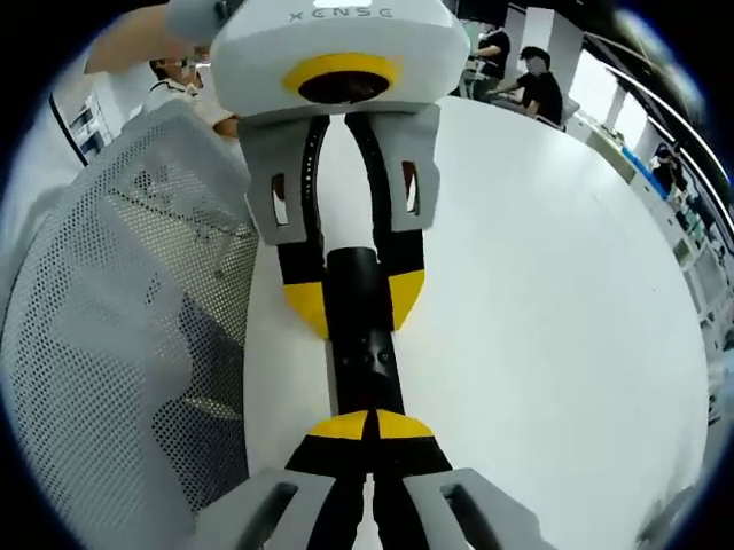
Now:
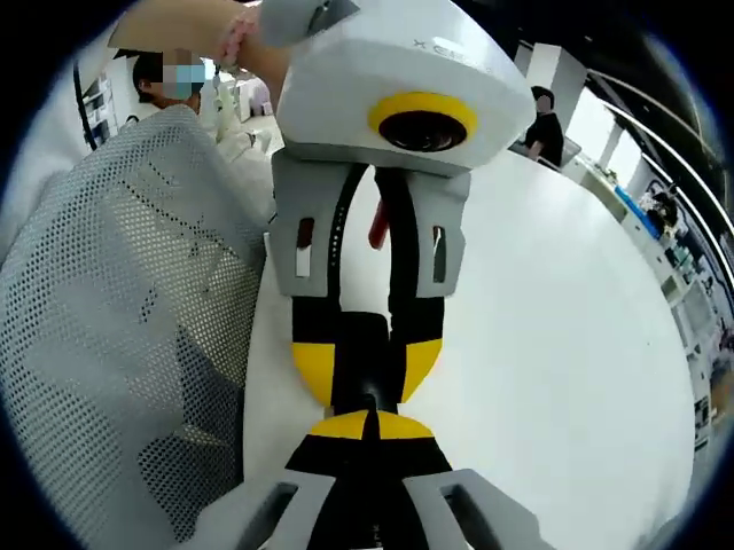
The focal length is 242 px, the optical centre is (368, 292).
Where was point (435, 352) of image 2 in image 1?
[418, 282]
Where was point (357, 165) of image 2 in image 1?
[317, 118]
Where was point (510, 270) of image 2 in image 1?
[505, 216]
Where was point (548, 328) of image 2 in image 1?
[548, 271]
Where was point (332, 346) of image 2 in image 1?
[318, 284]
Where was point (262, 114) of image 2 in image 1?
hidden
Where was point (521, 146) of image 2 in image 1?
[517, 105]
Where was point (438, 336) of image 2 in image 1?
[420, 267]
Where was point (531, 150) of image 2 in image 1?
[528, 109]
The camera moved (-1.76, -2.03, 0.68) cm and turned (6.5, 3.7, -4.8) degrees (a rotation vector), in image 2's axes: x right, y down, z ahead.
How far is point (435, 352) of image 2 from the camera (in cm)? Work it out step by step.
Same point in image 1: (418, 282)
Lens distortion: small
With the camera's turn undone = (418, 282) rotated by (-6.5, -3.7, 4.8) degrees = (402, 313)
Shift in y = 313 - 352 = -39 px
Pixels from centre = 313 - 292 = 21 px
Depth = (focal length * move down - pixels from centre * move ahead) / shift = (242 * (-2.03) - 21 * 0.68) / (-39) = (-491.26 - 14.28) / (-39) = -505.54 / (-39) = 13.0 cm
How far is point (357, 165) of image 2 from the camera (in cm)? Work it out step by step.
Same point in image 1: (317, 118)
Lens distortion: too large to triangulate
Depth ≈ 9.3 cm
